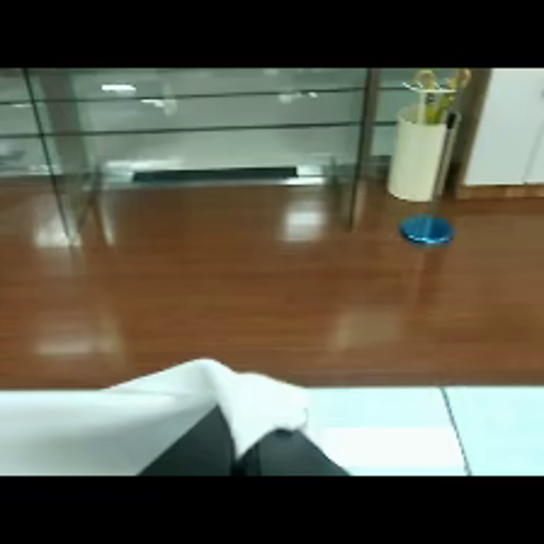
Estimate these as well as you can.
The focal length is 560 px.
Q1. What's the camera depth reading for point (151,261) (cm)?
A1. 118.9 centimetres.

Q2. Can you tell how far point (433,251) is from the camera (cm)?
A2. 118.8 centimetres.

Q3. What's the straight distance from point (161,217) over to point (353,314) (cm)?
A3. 53.0 centimetres.

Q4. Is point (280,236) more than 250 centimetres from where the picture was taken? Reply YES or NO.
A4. NO.

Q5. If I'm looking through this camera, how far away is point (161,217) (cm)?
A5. 131.6 centimetres.

